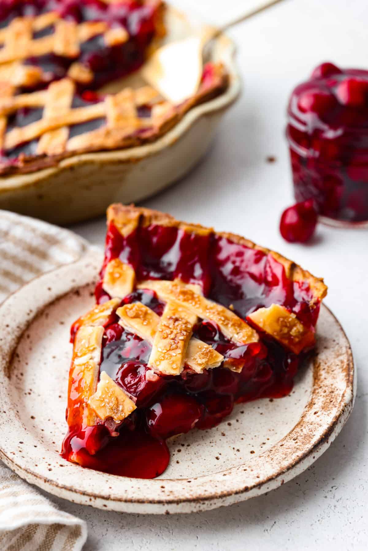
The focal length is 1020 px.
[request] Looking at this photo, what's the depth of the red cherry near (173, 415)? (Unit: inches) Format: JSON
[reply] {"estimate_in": 18.0}
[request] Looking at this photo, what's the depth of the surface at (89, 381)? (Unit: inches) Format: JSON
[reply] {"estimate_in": 18.0}
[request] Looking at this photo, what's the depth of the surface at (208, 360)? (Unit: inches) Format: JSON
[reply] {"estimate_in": 18.2}
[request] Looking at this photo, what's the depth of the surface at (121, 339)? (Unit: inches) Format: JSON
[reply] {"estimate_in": 18.8}
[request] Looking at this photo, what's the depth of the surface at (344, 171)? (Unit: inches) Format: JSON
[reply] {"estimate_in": 23.0}
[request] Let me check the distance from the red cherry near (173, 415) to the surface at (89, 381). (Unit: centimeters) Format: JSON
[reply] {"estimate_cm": 4.1}
